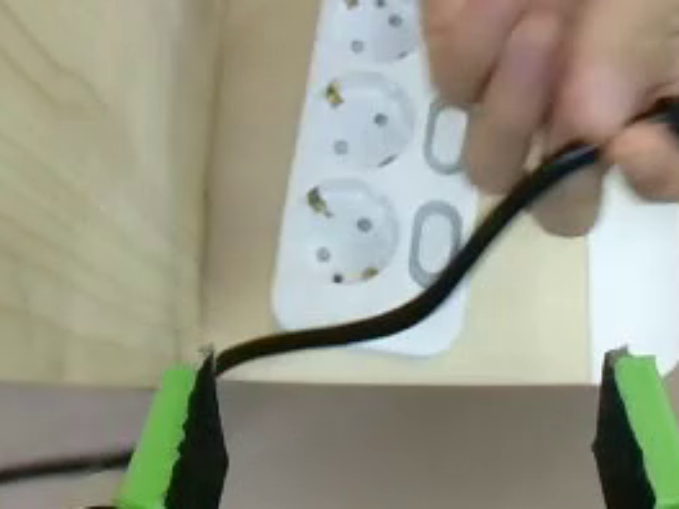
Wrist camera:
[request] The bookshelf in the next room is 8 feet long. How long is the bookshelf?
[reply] 8 feet
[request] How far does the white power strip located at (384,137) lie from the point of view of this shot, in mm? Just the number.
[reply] 340
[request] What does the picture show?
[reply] A hand holds a black cable near a white multi-socket strip on a light wooden surface, with a gripper's green and black fingers at the bottom.
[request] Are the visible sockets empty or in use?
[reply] Empty
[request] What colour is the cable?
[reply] Black
